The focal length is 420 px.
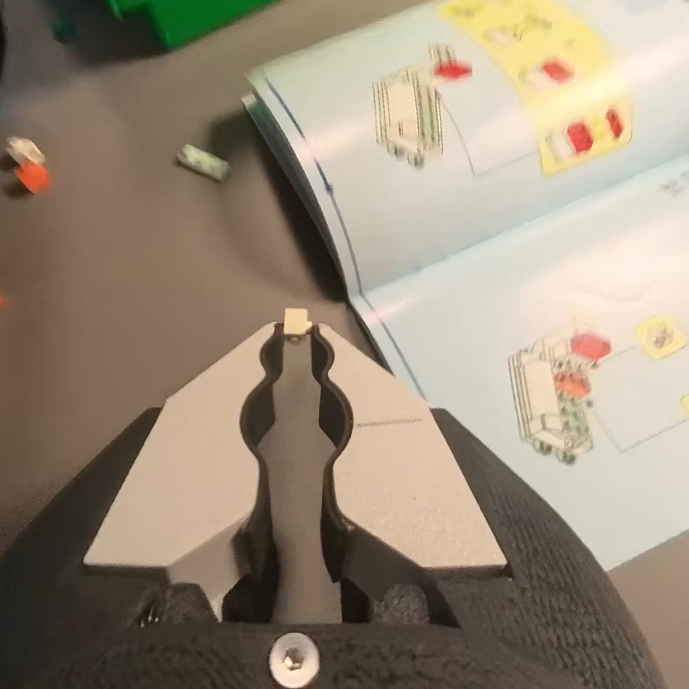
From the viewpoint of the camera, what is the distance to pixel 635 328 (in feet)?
0.585

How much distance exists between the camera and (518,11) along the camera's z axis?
0.643 ft

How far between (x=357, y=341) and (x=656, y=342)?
0.113 m

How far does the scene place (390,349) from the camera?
0.168 m

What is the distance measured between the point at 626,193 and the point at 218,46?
210mm

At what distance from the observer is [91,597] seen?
0.179 feet

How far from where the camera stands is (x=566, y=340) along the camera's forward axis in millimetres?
175

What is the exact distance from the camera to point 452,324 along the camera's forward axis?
0.175m

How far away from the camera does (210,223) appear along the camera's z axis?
7.43 inches

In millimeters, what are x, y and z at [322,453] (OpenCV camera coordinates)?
(-9, 42, 156)

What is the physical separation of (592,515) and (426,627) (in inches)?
5.01

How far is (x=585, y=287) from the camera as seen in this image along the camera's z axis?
0.183 meters

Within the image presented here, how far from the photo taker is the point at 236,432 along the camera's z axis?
86 millimetres

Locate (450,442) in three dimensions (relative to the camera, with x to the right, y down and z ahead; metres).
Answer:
(0.021, 0.021, 0.089)

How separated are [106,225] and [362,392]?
15.5 centimetres

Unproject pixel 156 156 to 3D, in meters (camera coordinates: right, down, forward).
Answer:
(-0.092, -0.089, 0.200)
